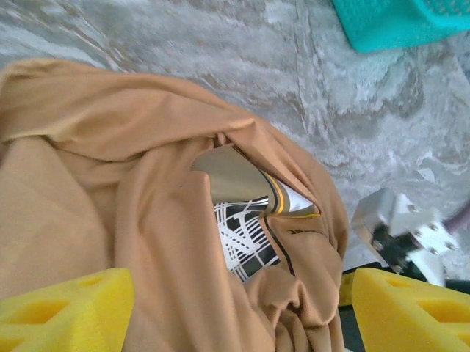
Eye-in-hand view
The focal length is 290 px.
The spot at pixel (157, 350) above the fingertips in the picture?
no
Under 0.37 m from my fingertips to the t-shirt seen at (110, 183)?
yes
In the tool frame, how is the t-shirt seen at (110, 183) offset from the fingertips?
0.097 m left, then 0.024 m down, then 0.118 m forward
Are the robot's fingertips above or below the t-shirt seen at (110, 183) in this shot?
below
